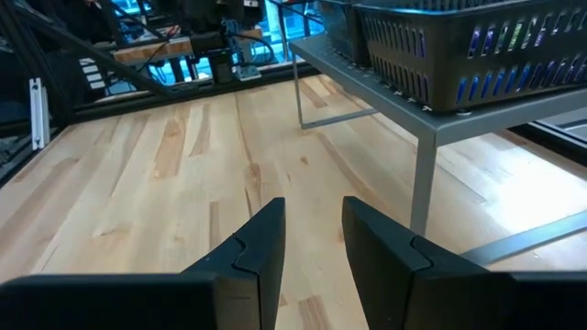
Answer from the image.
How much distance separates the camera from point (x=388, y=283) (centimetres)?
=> 7.0 centimetres
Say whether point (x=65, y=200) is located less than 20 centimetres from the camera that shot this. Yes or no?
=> no
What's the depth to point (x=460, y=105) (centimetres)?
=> 15.7 centimetres
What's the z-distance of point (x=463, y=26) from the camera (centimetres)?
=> 13.2 centimetres
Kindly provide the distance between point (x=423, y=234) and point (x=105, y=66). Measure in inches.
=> 28.0 inches
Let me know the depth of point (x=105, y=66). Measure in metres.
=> 0.642 metres
